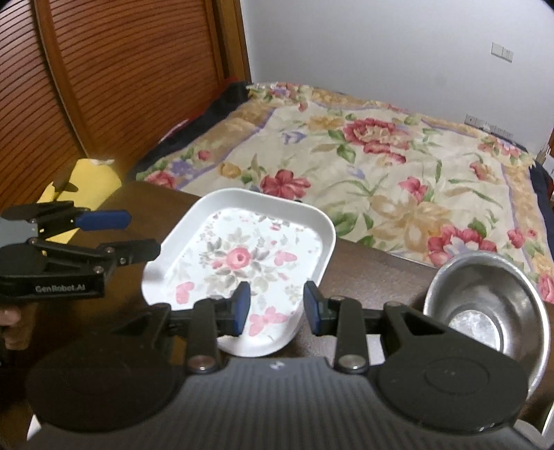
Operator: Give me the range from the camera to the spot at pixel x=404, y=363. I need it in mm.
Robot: approximately 53 mm
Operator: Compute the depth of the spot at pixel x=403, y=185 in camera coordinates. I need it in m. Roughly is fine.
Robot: approximately 0.66 m
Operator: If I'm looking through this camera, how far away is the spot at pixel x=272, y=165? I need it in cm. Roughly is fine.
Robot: approximately 75 cm
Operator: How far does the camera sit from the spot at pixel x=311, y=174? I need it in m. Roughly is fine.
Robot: approximately 0.71 m
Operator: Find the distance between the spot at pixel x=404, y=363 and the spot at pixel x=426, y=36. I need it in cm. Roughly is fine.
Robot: approximately 184 cm
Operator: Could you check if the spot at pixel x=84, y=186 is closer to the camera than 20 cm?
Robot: no
